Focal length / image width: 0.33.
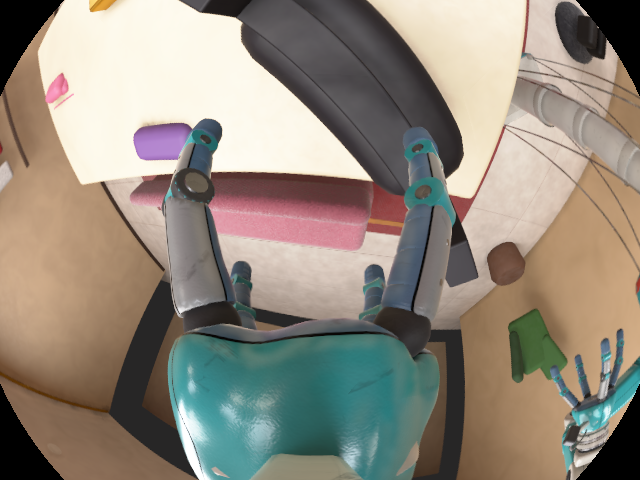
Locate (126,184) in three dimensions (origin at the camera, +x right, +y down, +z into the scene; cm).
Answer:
(-227.6, -65.3, 168.5)

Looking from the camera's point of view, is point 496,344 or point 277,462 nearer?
point 277,462

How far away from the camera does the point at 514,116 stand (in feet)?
2.123

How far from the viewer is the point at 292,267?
226.6cm

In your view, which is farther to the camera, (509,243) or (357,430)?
(509,243)

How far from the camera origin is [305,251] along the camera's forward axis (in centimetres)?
201.4

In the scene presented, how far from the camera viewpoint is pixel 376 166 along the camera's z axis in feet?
0.817

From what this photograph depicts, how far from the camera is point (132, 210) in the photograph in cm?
203.4

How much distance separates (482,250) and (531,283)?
742 mm

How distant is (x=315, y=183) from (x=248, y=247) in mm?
1549

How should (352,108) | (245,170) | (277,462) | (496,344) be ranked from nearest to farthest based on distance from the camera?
(277,462) → (352,108) → (245,170) → (496,344)

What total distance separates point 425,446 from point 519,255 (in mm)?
3862

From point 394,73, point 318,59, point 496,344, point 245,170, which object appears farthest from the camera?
point 496,344

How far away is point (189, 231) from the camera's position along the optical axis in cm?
4.8

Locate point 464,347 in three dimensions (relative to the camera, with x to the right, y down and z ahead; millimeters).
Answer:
(2112, 1571, 2303)

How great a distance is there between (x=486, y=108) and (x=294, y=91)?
35.9 cm

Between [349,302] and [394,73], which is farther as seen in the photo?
[349,302]

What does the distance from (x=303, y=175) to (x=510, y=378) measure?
8.978 ft

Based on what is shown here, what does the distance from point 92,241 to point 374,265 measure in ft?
11.140

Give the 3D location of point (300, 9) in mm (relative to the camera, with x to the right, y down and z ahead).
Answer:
(-10, -123, 63)

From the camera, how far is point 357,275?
2.179 metres

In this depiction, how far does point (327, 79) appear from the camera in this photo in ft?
0.314

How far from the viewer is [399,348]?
34 mm
